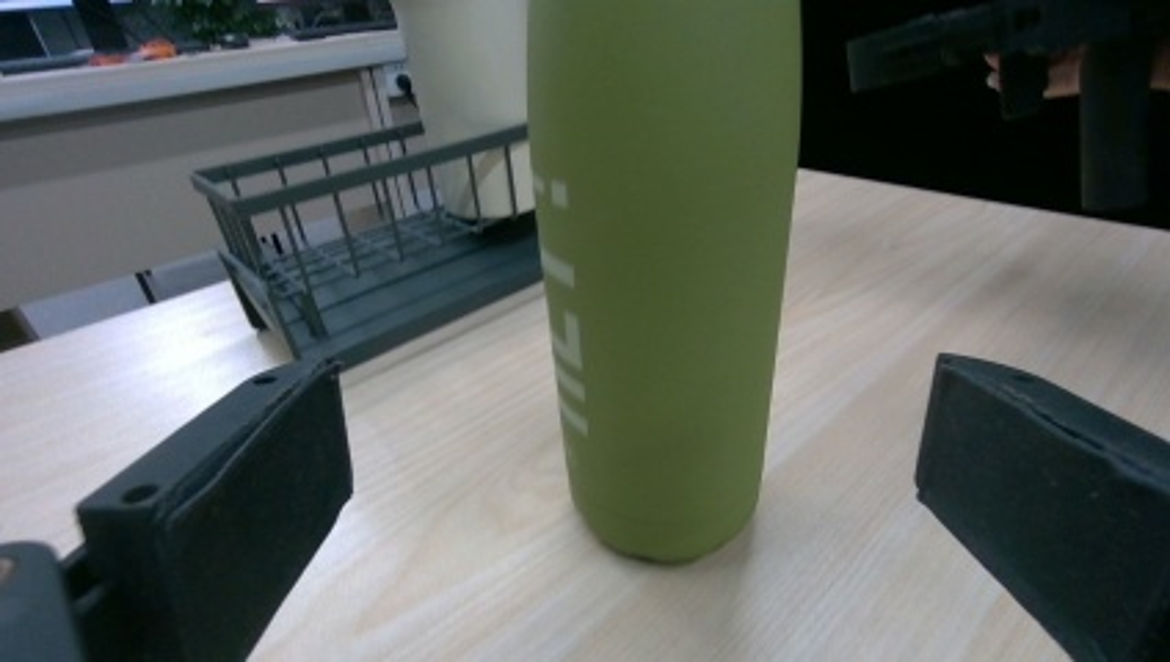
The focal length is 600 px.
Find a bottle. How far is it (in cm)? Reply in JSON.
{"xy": [663, 78], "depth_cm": 12.3}
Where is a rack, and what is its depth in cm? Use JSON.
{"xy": [362, 277], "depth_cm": 36.9}
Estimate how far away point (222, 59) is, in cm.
130.9
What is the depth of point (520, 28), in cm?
34.2
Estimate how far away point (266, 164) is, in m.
0.353
